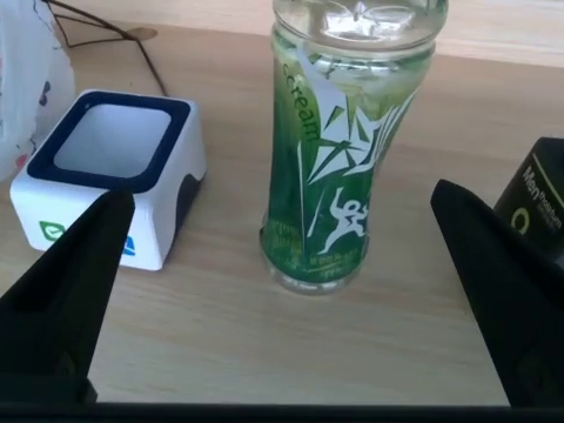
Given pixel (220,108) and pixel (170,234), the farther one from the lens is pixel (220,108).
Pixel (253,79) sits 17.9 inches from the camera.
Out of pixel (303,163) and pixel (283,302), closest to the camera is pixel (303,163).
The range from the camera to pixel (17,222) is 11.1 inches.
